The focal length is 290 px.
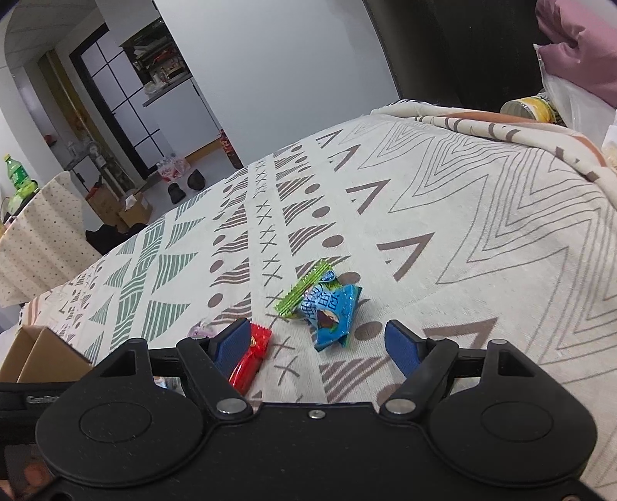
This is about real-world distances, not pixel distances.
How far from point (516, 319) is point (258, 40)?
4.460 feet

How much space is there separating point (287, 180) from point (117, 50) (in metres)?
3.265

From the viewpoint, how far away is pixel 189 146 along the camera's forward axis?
7.756 ft

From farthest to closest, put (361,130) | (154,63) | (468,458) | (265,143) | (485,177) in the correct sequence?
1. (154,63)
2. (265,143)
3. (361,130)
4. (485,177)
5. (468,458)

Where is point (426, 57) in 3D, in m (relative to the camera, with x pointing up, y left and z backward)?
(0.308, -0.172, -0.353)

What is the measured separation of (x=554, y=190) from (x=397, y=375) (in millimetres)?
153

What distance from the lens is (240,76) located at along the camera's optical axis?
3.600ft

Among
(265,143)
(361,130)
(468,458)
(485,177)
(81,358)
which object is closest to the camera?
(468,458)

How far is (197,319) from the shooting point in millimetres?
249

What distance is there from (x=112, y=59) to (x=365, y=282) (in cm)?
346.9

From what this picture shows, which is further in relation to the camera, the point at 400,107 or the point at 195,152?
the point at 195,152

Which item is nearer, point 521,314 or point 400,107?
point 521,314

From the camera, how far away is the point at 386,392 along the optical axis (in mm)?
144

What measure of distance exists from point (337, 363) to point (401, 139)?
0.780 ft

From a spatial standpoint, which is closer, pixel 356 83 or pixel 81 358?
pixel 81 358

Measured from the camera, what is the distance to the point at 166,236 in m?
0.415

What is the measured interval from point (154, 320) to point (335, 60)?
51.54 inches

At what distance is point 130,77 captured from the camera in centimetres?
212.4

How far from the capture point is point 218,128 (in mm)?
2315

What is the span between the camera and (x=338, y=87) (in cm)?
120.9

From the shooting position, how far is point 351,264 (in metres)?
0.221

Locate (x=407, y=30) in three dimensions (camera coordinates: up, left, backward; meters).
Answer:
(0.354, -0.143, -0.338)

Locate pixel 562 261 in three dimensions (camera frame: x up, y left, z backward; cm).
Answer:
(-0.5, -14.1, -12.1)
